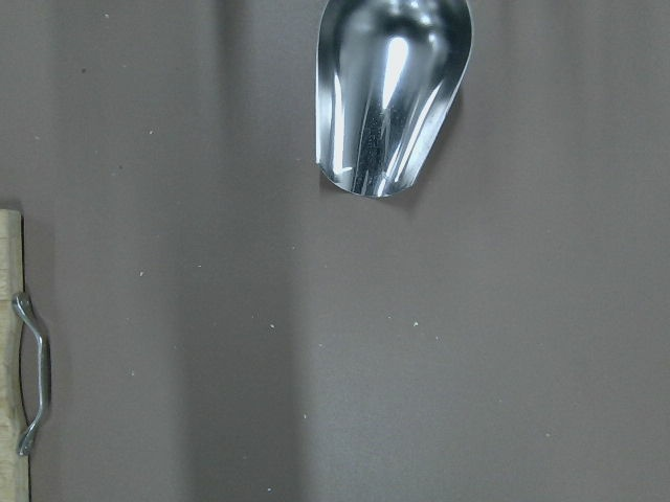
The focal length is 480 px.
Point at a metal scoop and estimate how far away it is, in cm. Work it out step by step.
Location: (392, 58)
Opposite edges: (316, 98), (453, 98)
Apparent size = 453 − 316 = 137 px
Real size ≈ 9.0 cm
Distance from the camera = focal length × real size ÷ apparent size = 480 × 9.0 ÷ 137 = 31.5 cm
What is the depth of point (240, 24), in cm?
34.9
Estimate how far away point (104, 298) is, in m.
0.355
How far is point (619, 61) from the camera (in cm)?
33.7
